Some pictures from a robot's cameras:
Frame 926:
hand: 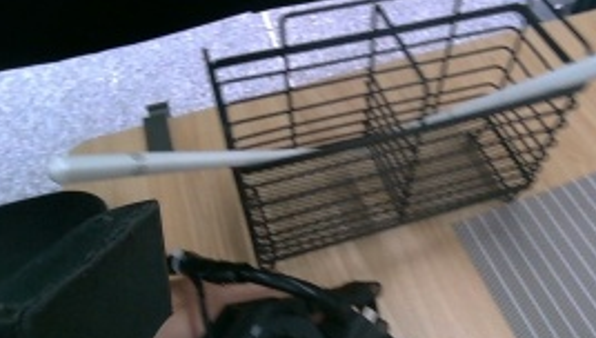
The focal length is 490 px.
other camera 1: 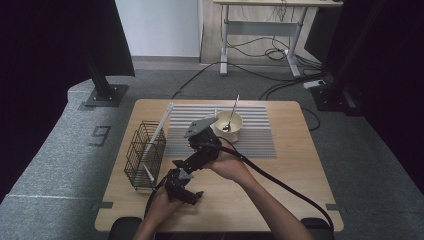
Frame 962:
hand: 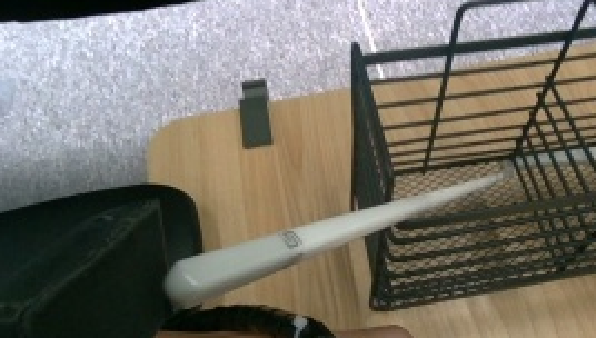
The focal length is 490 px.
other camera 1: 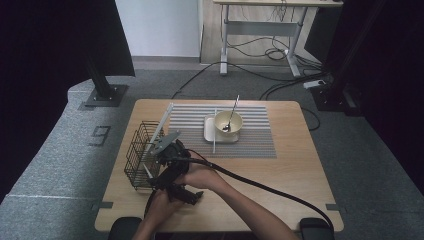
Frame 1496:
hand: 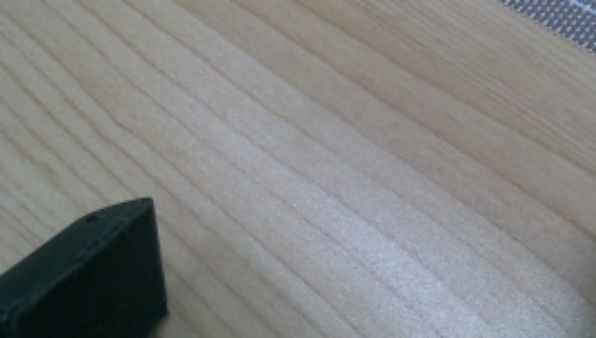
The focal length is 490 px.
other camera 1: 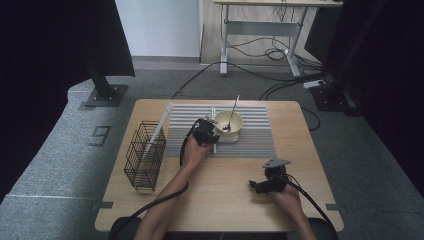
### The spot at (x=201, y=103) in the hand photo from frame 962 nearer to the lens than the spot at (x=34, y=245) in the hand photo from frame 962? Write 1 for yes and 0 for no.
0

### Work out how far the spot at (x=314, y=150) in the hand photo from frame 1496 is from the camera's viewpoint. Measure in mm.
The distance from the camera to the spot at (x=314, y=150) in the hand photo from frame 1496 is 112 millimetres.

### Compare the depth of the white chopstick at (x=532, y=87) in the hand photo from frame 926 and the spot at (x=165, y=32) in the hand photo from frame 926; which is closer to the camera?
Weighing the white chopstick at (x=532, y=87) in the hand photo from frame 926 against the spot at (x=165, y=32) in the hand photo from frame 926 for camera distance, the nearer is the white chopstick at (x=532, y=87) in the hand photo from frame 926.

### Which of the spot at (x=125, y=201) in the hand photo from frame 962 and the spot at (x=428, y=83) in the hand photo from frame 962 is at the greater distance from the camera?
Between the spot at (x=125, y=201) in the hand photo from frame 962 and the spot at (x=428, y=83) in the hand photo from frame 962, the one lying at greater depth is the spot at (x=428, y=83) in the hand photo from frame 962.

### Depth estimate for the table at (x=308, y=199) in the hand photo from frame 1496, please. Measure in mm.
Looking through the camera, the table at (x=308, y=199) in the hand photo from frame 1496 is about 106 millimetres away.

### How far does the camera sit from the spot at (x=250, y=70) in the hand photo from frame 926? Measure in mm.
The camera is separated from the spot at (x=250, y=70) in the hand photo from frame 926 by 1414 millimetres.

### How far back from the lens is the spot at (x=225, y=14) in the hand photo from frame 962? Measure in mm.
The range from the camera to the spot at (x=225, y=14) in the hand photo from frame 962 is 1403 millimetres.

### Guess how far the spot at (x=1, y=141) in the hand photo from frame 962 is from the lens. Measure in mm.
The distance between the lens and the spot at (x=1, y=141) in the hand photo from frame 962 is 1232 millimetres.

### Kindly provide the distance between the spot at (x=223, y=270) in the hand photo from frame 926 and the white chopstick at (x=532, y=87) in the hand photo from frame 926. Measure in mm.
As the crow flies, the spot at (x=223, y=270) in the hand photo from frame 926 to the white chopstick at (x=532, y=87) in the hand photo from frame 926 is 194 millimetres.

